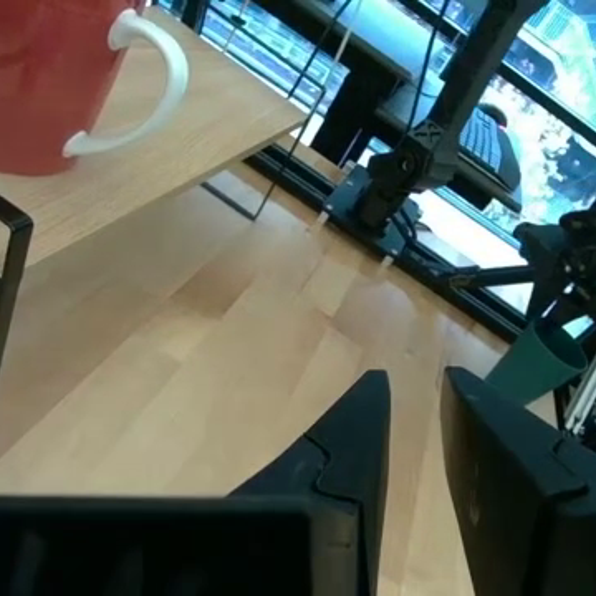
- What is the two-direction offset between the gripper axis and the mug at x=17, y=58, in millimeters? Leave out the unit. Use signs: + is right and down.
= (-162, -77)
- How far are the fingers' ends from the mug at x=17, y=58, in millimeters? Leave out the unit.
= 241
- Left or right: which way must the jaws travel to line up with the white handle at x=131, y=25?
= left
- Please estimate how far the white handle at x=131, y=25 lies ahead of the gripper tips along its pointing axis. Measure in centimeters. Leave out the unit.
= 17.7
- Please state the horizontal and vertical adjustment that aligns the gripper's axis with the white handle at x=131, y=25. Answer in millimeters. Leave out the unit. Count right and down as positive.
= (-116, -92)
